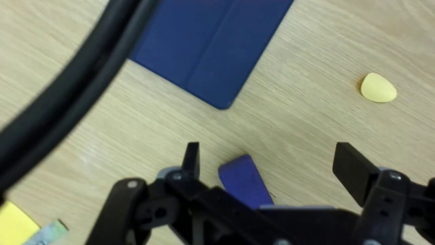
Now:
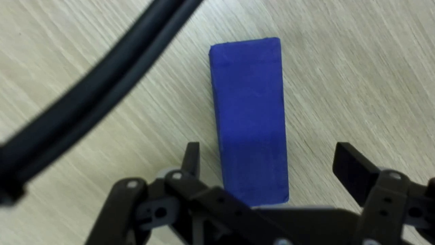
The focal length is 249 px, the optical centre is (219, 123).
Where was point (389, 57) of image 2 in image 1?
[312, 134]
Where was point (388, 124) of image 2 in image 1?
[327, 167]
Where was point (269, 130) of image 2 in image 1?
[259, 200]
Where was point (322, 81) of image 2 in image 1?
[280, 159]
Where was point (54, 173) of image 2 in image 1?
out of view
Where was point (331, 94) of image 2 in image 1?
[288, 163]
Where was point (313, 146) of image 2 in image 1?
[289, 193]
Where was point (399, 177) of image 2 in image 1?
on the gripper
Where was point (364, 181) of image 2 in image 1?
on the gripper
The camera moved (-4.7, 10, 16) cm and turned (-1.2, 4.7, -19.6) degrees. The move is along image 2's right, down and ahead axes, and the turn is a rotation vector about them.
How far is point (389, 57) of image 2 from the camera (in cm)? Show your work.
In image 1: (312, 134)
Lens distortion: small
Without the rotation = (312, 134) rotated by (1.2, -4.7, 19.6) degrees = (282, 155)
Shift in x = 282 − 389 = -107 px
Pixels from centre = 282 − 219 = 63 px
Depth = (focal length × move right − pixels from centre × move ahead) ÷ shift = (249 × (-4.7) − 63 × 16) ÷ (-107) = (-1170.3 − 1008) ÷ (-107) = -2178.3 ÷ (-107) = 20.4 cm
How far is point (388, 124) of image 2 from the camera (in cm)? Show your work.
In image 1: (327, 167)
Lens distortion: small
Without the rotation = (327, 167) rotated by (1.2, -4.7, 19.6) degrees = (284, 190)
Shift in x = 284 − 388 = -104 px
Pixels from centre = 284 − 219 = 65 px
Depth = (focal length × move right − pixels from centre × move ahead) ÷ shift = (249 × (-4.7) − 65 × 16) ÷ (-104) = (-1170.3 − 1040) ÷ (-104) = -2210.3 ÷ (-104) = 21.3 cm
